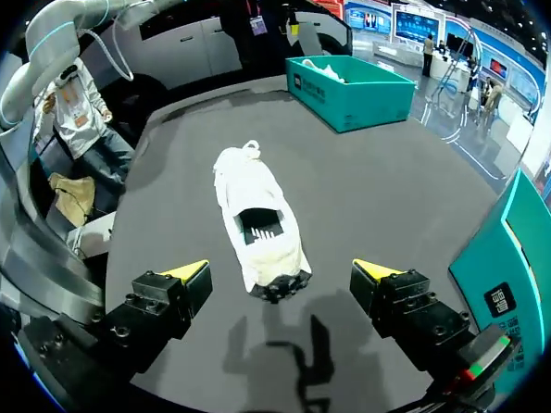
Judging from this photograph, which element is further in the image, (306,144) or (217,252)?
(306,144)

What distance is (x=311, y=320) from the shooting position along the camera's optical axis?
22.6 cm

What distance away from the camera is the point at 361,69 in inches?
23.10

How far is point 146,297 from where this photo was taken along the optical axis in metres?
0.068

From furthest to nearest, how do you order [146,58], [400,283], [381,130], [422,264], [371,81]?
[146,58] > [371,81] > [381,130] > [422,264] > [400,283]

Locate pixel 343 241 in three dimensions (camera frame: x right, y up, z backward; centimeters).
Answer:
(10.6, -5.6, -29.3)

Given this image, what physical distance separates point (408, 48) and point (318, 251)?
6810mm

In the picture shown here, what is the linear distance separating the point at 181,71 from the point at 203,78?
299mm

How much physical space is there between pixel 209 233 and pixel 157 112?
31.41 inches

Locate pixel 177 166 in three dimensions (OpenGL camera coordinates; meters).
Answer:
(-0.253, 0.100, -0.454)

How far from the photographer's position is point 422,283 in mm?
65

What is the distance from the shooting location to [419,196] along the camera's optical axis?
324 millimetres

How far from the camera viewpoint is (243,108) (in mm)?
617

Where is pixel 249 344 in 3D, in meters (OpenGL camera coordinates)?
(-0.035, -0.183, -0.212)

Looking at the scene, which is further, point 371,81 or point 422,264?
point 371,81

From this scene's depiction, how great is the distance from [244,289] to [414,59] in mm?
6806

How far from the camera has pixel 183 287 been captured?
8.5 cm

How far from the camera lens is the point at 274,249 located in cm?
17.6

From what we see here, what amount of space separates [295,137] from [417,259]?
389 mm

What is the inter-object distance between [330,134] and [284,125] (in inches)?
5.15

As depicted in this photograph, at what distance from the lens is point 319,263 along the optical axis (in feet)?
0.908

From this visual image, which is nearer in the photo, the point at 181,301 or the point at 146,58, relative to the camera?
the point at 181,301

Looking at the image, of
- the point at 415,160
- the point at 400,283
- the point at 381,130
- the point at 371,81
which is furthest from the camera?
the point at 371,81
